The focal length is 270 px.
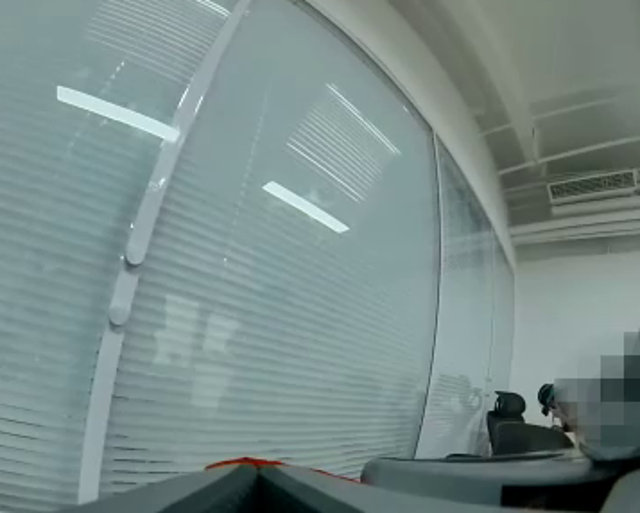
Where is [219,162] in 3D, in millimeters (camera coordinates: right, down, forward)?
(-186, -191, 510)

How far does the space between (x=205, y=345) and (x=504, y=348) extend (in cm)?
242.0

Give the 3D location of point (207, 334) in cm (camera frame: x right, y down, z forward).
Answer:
(-18.9, 12.8, 41.4)

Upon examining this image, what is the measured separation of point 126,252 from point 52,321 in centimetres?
15.1

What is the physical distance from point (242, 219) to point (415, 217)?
0.74 meters

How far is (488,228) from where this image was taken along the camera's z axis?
6.468 feet

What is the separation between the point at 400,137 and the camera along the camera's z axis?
1133mm

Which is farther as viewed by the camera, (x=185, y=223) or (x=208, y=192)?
(x=208, y=192)

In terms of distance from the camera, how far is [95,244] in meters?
0.32

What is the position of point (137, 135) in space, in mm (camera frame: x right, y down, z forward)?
(-301, -231, 404)

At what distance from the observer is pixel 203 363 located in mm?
397

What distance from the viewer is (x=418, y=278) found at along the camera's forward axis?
3.256 ft

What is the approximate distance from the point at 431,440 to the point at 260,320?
0.95 m

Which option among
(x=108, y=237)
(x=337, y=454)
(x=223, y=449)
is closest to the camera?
(x=108, y=237)

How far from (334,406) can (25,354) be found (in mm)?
634

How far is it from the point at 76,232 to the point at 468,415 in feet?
5.86

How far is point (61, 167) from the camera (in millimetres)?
305

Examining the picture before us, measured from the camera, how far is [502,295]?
6.831 ft

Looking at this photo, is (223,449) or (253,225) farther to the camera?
(253,225)

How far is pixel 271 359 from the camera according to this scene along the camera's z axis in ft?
1.63

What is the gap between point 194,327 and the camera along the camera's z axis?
1.318 ft

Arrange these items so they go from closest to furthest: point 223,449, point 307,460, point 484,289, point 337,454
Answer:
1. point 223,449
2. point 307,460
3. point 337,454
4. point 484,289

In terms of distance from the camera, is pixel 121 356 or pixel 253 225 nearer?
pixel 121 356
